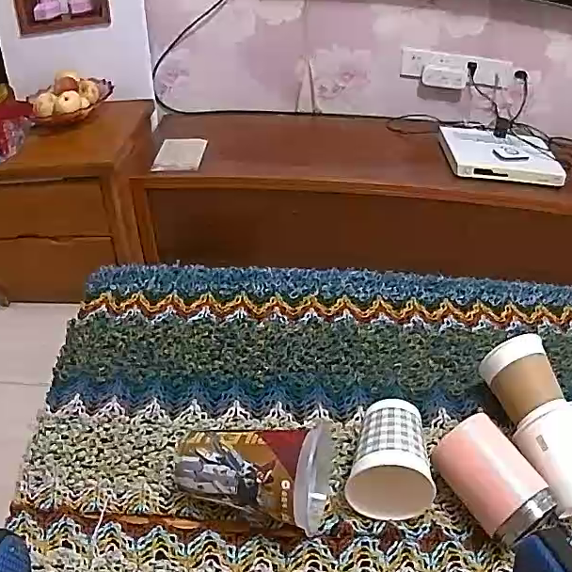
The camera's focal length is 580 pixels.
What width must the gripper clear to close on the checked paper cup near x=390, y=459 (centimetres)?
About 5.8 cm.
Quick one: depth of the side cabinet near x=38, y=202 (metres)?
The side cabinet near x=38, y=202 sits about 1.312 m away.
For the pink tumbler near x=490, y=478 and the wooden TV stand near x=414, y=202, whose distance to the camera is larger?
Looks like the wooden TV stand.
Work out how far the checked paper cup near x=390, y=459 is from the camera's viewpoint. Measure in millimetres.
It's roughly 418 mm from the lens.
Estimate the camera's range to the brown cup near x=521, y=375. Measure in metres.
Close to 0.489 m.
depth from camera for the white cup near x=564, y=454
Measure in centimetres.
Its depth is about 43.2 cm.
